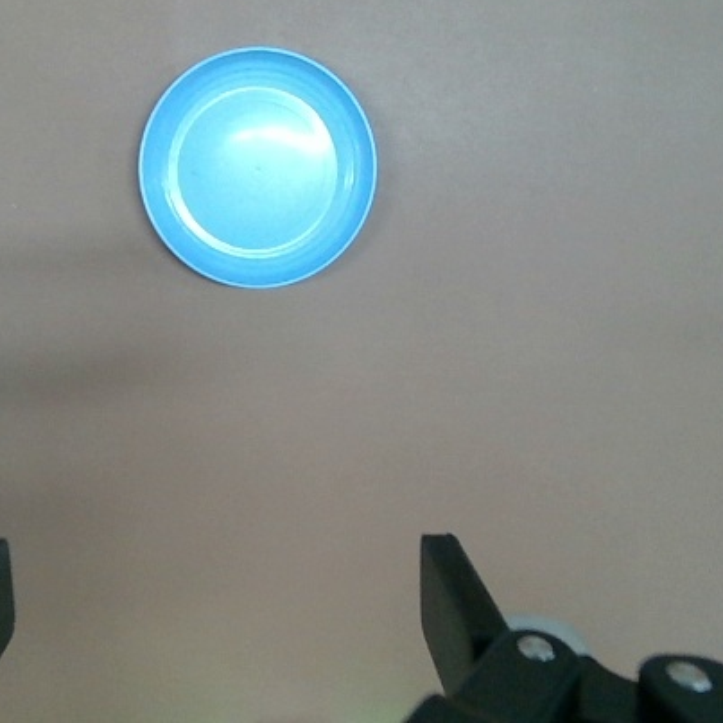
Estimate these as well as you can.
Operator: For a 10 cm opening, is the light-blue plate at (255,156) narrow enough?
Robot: no
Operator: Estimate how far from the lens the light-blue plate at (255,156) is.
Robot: approximately 58.6 cm
